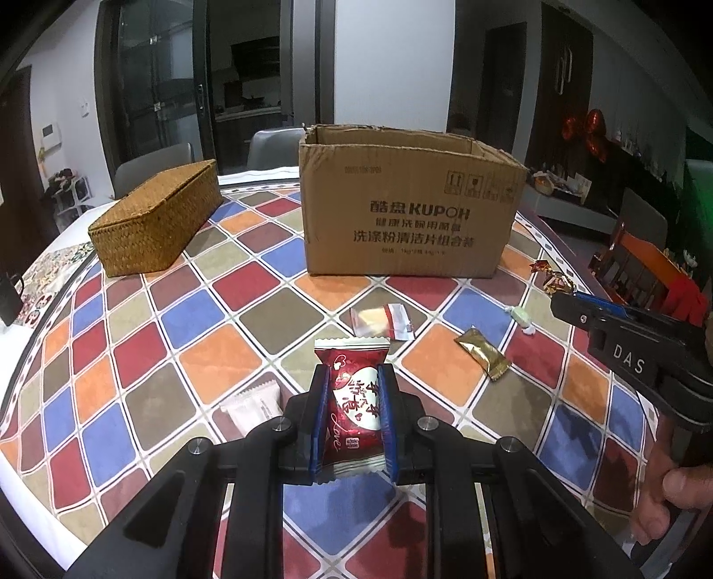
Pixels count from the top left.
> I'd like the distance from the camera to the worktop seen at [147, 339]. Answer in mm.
Around 238 mm
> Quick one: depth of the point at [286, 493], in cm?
Around 15.0 cm
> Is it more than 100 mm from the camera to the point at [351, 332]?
Yes
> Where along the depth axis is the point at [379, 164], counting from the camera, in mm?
Around 220 mm
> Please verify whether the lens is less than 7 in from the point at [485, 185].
No
